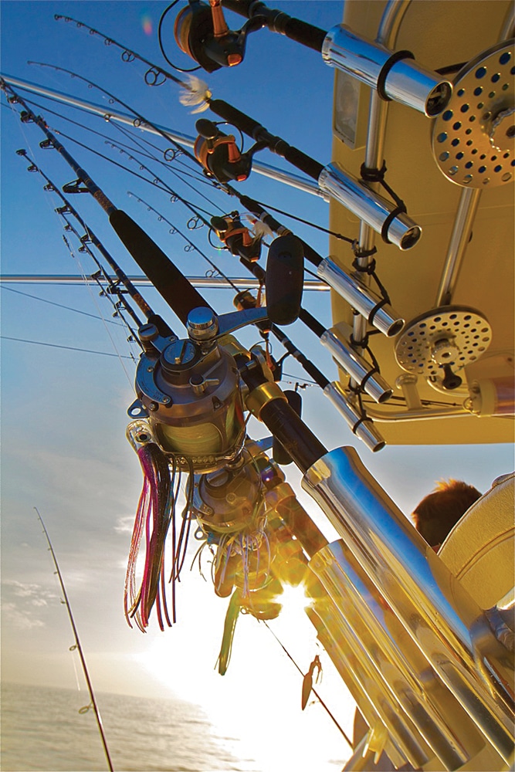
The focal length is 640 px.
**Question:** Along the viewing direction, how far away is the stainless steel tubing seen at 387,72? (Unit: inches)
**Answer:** ~34.4 in.

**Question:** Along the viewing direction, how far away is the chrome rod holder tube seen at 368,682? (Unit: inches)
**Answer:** ~29.3 in.

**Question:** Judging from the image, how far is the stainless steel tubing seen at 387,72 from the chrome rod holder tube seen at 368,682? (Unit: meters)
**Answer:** ~0.784 m.

